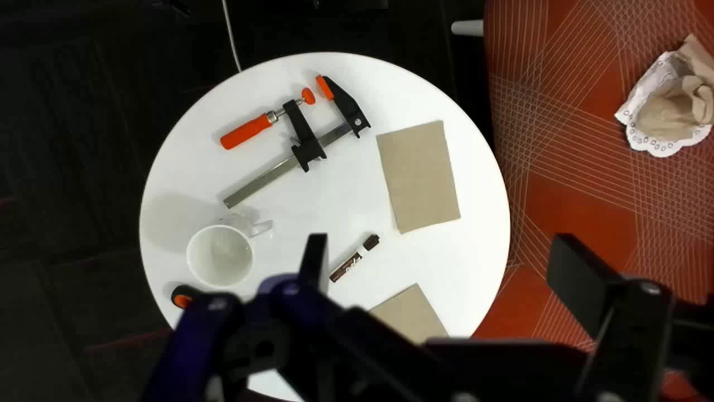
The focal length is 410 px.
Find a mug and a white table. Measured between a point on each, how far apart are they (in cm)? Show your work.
Mug: pixel (221, 257), depth: about 62.5 cm
White table: pixel (346, 192), depth: about 65.8 cm
Gap across the image: about 21.4 cm
Depth gap = 65.8 - 62.5 = 3.3 cm
Total distance = sqrt(gap across the image^2 + depth gap^2) = sqrt(21.4^2 + 3.3^2) = 21.7 cm
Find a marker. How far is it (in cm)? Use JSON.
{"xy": [353, 258], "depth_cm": 67.5}
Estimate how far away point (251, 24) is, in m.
1.255
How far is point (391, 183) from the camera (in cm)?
66.2
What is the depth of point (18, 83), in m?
1.256
